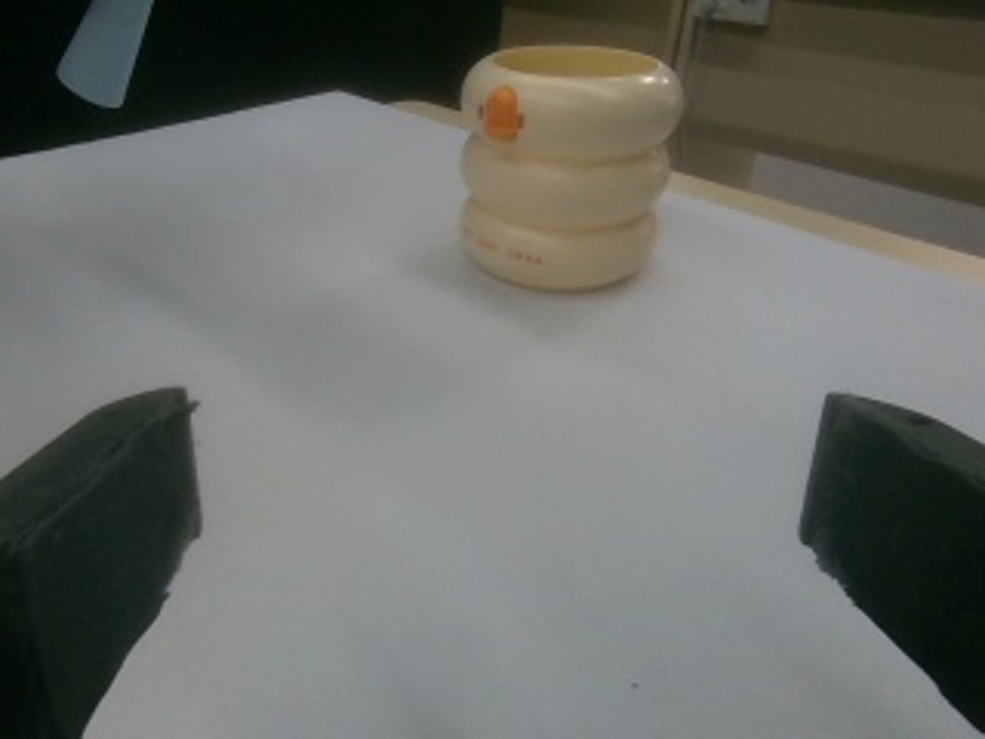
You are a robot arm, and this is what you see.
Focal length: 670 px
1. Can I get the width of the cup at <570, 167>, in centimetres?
roughly 9.7 cm
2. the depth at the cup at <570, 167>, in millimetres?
Around 294 mm.
